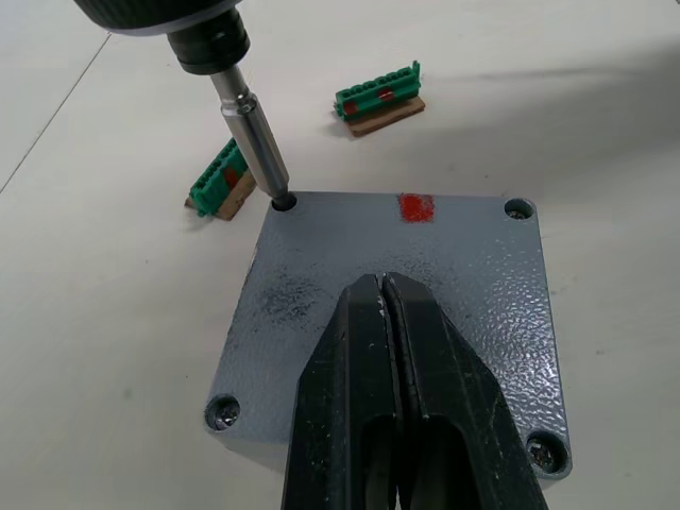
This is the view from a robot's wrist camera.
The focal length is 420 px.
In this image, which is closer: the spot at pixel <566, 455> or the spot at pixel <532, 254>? The spot at pixel <566, 455>
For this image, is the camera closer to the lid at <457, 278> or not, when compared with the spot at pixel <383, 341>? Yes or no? No
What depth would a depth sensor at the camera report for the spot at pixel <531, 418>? 8.7 centimeters
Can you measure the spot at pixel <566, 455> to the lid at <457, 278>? 4.5 centimeters
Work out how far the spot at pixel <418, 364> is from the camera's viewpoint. 6.3 centimeters
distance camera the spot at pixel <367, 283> 8.6 centimeters
